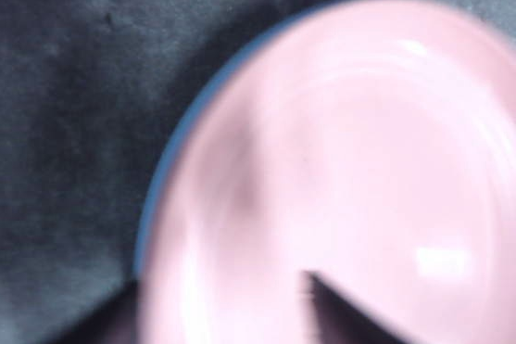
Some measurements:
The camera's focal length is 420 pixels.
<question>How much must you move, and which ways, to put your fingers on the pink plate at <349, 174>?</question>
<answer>right: 5.3 centimetres; up: 1.0 centimetres; forward: 7.0 centimetres</answer>
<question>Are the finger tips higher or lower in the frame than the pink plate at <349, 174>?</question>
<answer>lower</answer>
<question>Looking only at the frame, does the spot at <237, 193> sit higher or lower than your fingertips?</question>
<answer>higher</answer>
